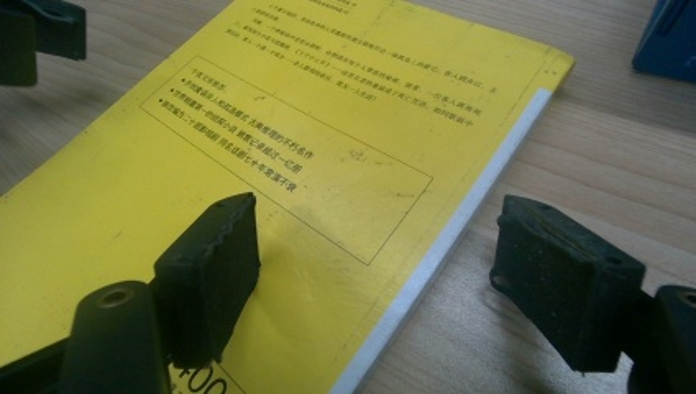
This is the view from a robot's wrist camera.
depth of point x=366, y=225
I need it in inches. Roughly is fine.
4 in
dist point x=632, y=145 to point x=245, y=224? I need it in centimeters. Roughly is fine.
13 cm
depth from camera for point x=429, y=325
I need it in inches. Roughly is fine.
4 in
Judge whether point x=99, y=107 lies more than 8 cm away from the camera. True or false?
true
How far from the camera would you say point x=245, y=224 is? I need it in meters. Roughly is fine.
0.08 m
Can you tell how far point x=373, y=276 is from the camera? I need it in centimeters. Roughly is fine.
8 cm
